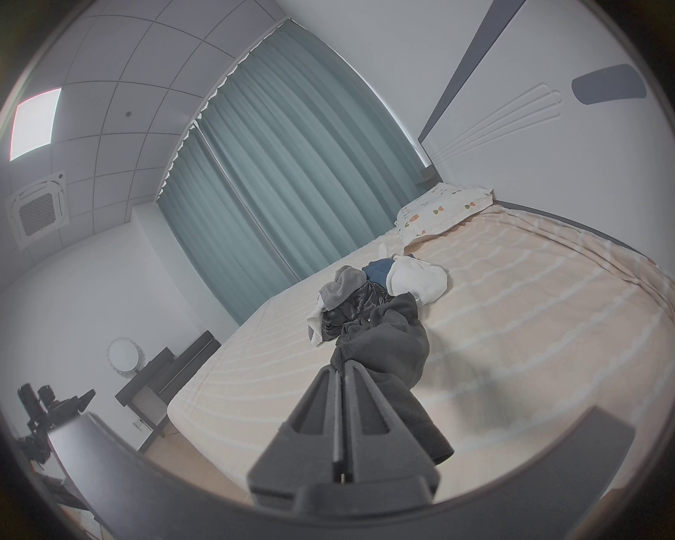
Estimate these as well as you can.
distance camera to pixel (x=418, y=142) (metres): 1.10
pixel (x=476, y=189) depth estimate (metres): 0.59
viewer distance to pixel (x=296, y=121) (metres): 1.40
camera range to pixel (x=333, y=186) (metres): 1.59
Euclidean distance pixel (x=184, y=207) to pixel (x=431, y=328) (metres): 3.19
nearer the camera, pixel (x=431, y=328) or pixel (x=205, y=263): pixel (x=431, y=328)
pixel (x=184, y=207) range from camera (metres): 2.11
